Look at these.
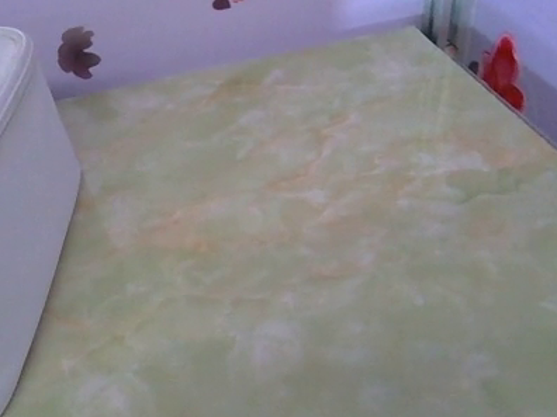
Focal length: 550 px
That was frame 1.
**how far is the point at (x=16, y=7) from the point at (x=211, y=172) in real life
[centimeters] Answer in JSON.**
{"answer_cm": 20.5}

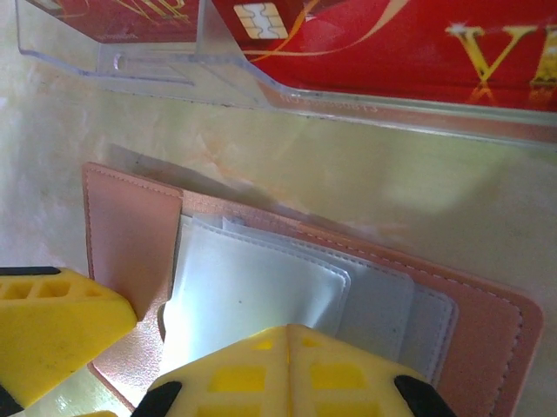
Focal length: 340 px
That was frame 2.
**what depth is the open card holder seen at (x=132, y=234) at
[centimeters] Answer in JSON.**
{"answer_cm": 13.3}

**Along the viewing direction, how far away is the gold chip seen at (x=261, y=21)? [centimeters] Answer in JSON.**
{"answer_cm": 7.1}

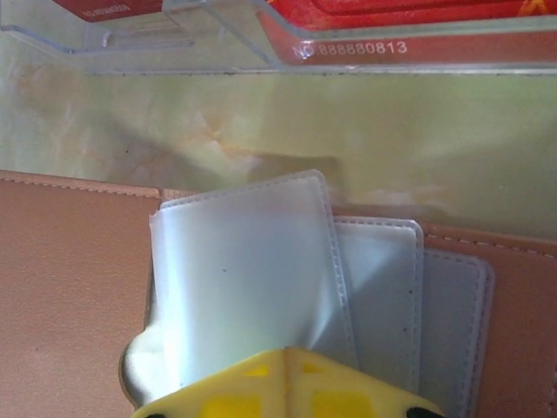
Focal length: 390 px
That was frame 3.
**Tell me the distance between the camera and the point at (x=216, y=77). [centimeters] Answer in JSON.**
{"answer_cm": 11.7}

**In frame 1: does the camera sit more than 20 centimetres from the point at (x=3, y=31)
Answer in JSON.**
{"answer": true}

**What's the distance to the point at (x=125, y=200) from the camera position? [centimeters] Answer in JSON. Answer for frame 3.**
{"answer_cm": 11.7}

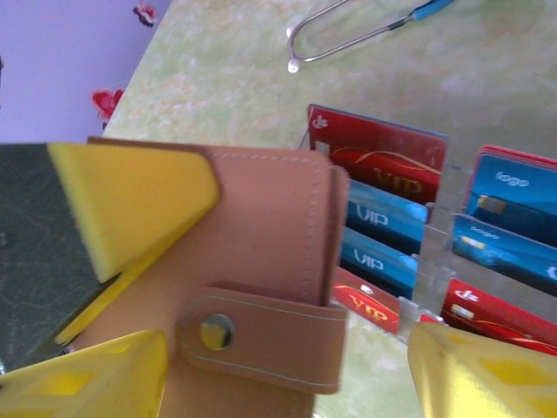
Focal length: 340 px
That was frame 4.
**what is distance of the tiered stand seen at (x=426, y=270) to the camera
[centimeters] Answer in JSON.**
{"answer_cm": 19.0}

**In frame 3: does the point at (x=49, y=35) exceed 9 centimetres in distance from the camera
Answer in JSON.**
{"answer": true}

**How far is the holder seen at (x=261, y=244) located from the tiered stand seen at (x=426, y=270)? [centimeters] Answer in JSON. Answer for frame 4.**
{"answer_cm": 12.9}

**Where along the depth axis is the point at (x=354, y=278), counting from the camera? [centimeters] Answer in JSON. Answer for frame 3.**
{"answer_cm": 8.7}

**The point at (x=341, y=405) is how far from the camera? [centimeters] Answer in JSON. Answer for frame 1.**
{"answer_cm": 21.9}

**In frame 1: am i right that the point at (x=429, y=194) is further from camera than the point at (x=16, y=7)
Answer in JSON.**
{"answer": false}

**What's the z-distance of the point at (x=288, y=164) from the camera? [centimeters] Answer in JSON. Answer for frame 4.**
{"answer_cm": 9.7}

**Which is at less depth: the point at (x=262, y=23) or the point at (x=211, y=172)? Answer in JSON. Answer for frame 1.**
{"answer": "point at (x=211, y=172)"}

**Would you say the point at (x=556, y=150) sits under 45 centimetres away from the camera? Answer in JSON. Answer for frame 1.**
{"answer": true}

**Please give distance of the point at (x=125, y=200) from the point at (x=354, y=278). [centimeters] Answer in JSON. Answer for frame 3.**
{"answer_cm": 7.2}

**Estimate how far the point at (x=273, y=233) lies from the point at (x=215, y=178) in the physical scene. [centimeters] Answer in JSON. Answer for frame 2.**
{"answer_cm": 3.2}

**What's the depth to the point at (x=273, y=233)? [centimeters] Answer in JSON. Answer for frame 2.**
{"answer_cm": 9.8}

